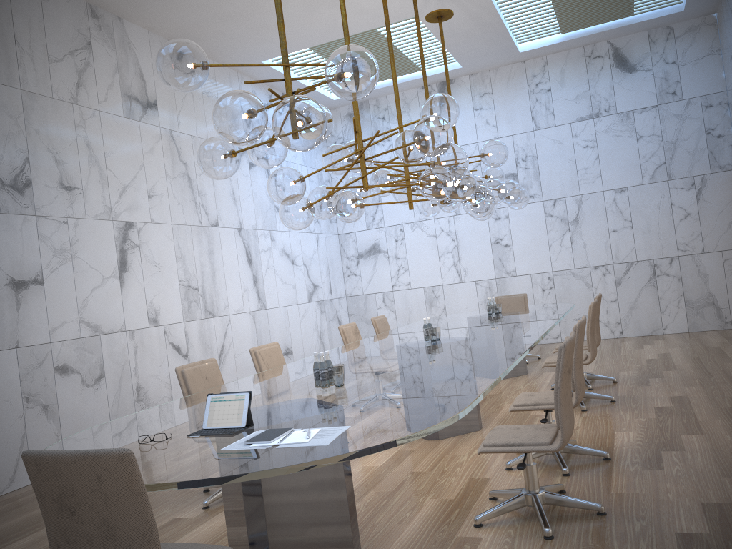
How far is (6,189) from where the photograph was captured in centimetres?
593

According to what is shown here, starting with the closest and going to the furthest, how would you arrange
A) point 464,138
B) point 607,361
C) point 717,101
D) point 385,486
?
1. point 385,486
2. point 607,361
3. point 717,101
4. point 464,138

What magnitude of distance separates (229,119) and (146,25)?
18.8 feet

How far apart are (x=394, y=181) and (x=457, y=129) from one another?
568 centimetres

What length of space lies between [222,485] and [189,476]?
46.3 inches

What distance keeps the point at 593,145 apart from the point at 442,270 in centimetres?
340

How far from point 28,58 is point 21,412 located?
347 cm

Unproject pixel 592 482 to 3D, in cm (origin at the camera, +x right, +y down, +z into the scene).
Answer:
(143, 131, 400)

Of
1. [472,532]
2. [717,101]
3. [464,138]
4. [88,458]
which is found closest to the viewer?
[88,458]

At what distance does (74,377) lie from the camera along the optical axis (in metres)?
6.38

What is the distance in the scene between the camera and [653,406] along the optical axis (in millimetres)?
5744

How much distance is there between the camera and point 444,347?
5126 millimetres

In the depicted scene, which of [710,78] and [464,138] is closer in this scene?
[710,78]

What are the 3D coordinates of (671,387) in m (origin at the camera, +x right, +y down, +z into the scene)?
(3.11, 1.14, 6.44)

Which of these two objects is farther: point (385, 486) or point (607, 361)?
point (607, 361)

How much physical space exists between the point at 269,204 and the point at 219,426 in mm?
7703

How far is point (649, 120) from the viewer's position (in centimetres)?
1044

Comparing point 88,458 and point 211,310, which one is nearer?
point 88,458

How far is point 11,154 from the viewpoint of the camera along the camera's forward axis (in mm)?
6029

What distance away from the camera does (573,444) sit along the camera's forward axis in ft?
14.7

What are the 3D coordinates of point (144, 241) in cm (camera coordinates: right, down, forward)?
(-264, -40, 755)

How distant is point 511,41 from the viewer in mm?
10120

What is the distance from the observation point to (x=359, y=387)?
3.64m
